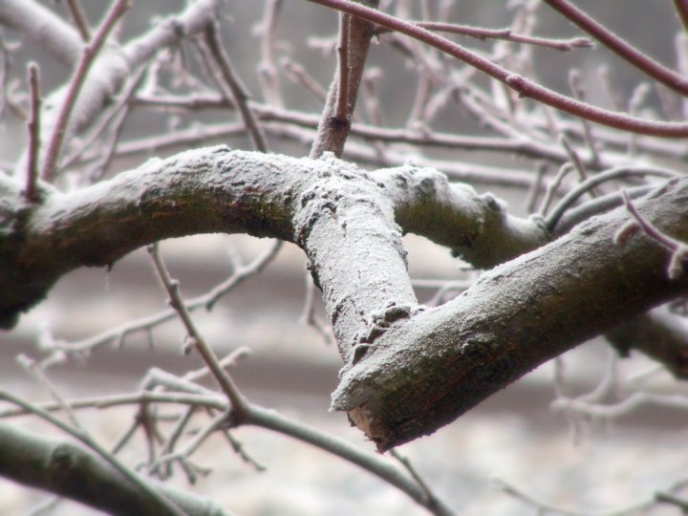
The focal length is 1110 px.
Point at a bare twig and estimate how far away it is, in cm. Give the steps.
Pixel: (503, 34)
Endpoints: (382, 27), (592, 46)
Size in pixels = sqrt((592 - 382)^2 + (46 - 27)^2) = 211 px
Physical size: about 15.3 cm
Depth = focal length * physical size / size in pixels = 1110 * 15.3 / 211 = 80.5 cm
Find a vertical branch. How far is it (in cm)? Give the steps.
Pixel: (198, 339)
Endpoints: (148, 247), (244, 419)
Size in pixels = sqrt((244 - 148)^2 + (419 - 247)^2) = 197 px
Physical size: about 16.4 cm
Depth = focal length * physical size / size in pixels = 1110 * 16.4 / 197 = 92.4 cm
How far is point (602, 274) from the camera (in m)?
0.657
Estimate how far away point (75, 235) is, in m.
0.852
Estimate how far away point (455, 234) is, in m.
0.863
